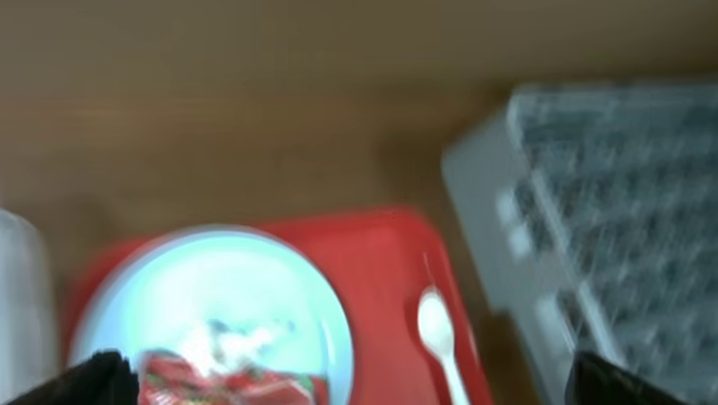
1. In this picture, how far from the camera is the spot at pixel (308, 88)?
Roughly 446 mm.
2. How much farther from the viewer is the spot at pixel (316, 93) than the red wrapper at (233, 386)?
Roughly 128 mm.
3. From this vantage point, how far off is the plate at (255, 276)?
Roughly 364 mm.
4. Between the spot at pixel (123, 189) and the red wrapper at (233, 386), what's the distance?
Roughly 179 mm.
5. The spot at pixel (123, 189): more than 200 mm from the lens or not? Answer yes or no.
Yes.
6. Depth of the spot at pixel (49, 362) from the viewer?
Roughly 294 mm.
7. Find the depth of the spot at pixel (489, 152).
Roughly 415 mm.
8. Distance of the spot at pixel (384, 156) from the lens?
Roughly 461 mm.
